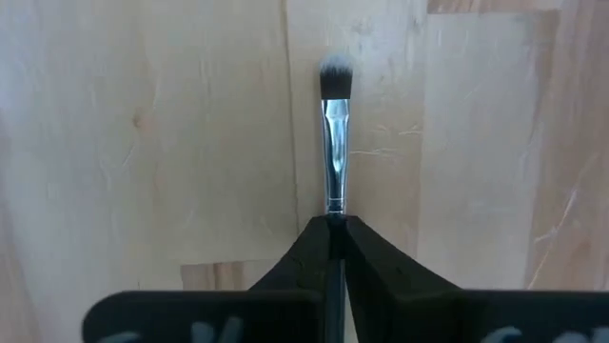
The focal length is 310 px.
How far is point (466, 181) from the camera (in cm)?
10.9
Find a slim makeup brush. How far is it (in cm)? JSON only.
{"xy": [335, 67], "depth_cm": 9.9}
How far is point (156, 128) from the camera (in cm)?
10.0
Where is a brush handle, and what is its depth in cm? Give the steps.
Pixel: (335, 108)
Endpoints: (335, 99), (335, 212)
Apparent size = 212 - 99 = 113 px
True size ≈ 3.8 cm
Depth = focal length × true size / apparent size = 310 × 3.8 / 113 = 10.4 cm
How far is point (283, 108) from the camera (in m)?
0.101
